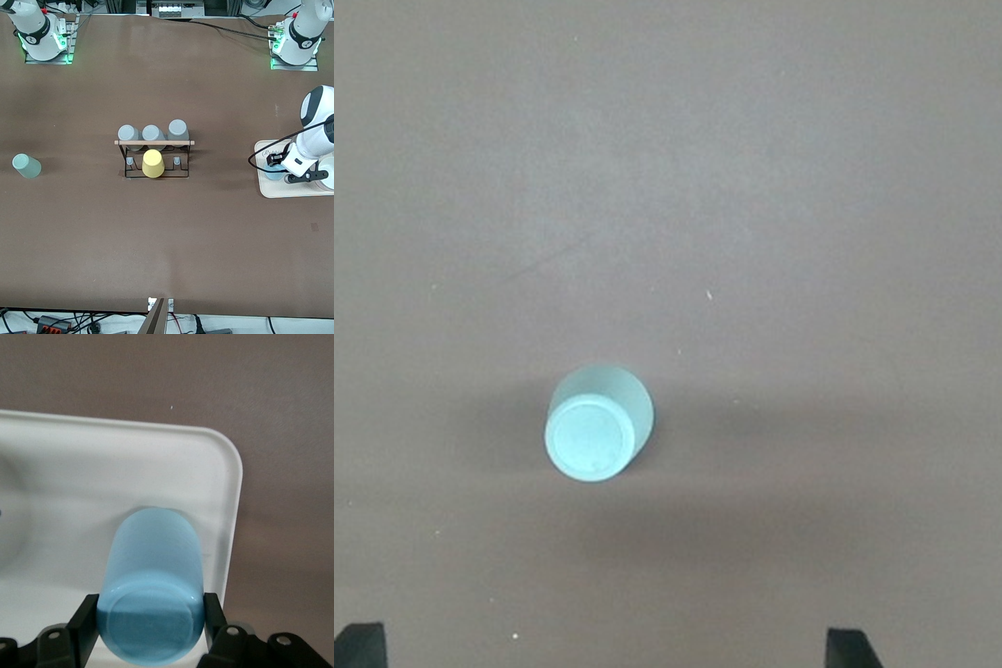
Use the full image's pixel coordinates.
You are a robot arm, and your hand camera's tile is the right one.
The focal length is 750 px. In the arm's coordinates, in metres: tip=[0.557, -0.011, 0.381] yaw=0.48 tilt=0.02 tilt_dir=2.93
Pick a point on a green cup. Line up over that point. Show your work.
Green cup: at (597, 425)
Where the gripper would land: (654, 403)
Gap right in the picture ≈ -0.034 m
Gap up in the picture ≈ 0.000 m
Picture right, in the arm's axes = (cos(yaw), sin(yaw)) = (cos(0.48), sin(0.48)) = (0.887, 0.462)
Picture up, in the arm's axes = (-sin(yaw), cos(yaw)) = (-0.462, 0.887)
Move = gap right * picture right + gap up * picture up = -0.034 * (0.887, 0.462) + 0.000 * (-0.462, 0.887) = (-0.030, -0.016) m
New position = tip + move = (0.557, -0.011) + (-0.030, -0.016) = (0.527, -0.027) m
Distance to move = sqrt((-0.030)^2 + (-0.016)^2) = 0.034 m
Already lined up (within 0.02 m)? 0.034 >= 0.02, so no
